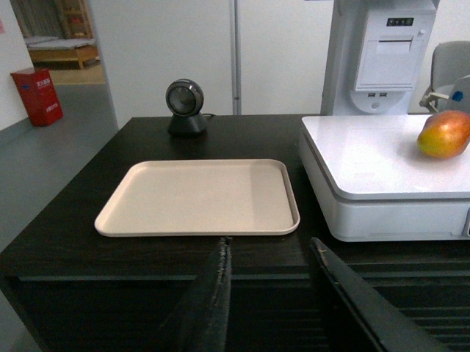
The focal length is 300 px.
the mango located at (444, 133) lateral offset from jaws (mm)	right: 264
the mango located at (444, 133) along-axis offset from the jaw tips (mm)	294
